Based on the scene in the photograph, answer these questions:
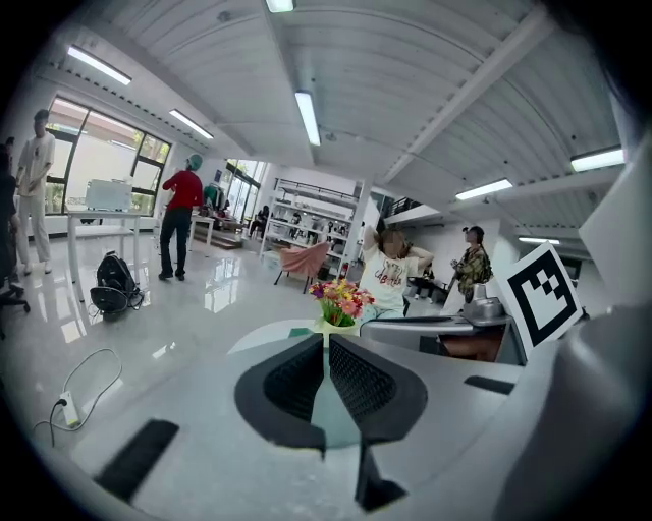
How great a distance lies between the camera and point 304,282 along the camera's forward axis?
9.316ft

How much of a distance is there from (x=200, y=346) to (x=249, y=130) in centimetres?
391.4

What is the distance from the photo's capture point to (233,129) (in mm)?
2510

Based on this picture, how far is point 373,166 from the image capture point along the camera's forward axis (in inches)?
123.78

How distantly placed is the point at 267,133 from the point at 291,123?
78.9 cm

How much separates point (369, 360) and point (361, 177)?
165.68 inches

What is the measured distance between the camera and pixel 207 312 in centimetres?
121.7

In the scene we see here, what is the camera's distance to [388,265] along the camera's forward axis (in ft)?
3.56

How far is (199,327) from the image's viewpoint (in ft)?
3.32

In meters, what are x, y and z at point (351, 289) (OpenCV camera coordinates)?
(0.075, 0.085, 0.423)

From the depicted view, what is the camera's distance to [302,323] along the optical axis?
1.573 feet

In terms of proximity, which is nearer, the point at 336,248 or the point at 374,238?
the point at 374,238

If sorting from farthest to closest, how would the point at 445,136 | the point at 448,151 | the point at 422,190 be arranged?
1. the point at 422,190
2. the point at 448,151
3. the point at 445,136

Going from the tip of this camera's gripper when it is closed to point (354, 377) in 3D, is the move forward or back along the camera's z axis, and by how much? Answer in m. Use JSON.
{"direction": "back", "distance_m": 0.032}

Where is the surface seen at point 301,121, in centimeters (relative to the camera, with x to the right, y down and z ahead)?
(-42.0, -240.5, 213.5)

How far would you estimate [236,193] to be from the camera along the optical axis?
14.593 ft

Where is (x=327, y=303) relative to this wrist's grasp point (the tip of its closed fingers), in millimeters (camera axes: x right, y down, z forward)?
(-2, 65, 288)

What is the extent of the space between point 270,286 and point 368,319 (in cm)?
169.7

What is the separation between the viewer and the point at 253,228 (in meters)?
4.62

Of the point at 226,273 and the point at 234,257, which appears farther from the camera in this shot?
the point at 234,257

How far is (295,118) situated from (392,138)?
1678 millimetres

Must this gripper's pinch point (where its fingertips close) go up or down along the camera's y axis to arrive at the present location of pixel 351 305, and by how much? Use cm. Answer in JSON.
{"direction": "down", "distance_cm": 5.3}

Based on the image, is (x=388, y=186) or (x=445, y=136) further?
(x=388, y=186)

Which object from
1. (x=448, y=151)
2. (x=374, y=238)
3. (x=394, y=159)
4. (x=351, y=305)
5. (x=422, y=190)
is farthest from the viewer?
(x=422, y=190)

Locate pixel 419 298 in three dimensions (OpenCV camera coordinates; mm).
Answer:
(2584, 1089, 3788)

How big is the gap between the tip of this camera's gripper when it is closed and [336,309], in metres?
0.29

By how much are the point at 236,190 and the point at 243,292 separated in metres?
4.18
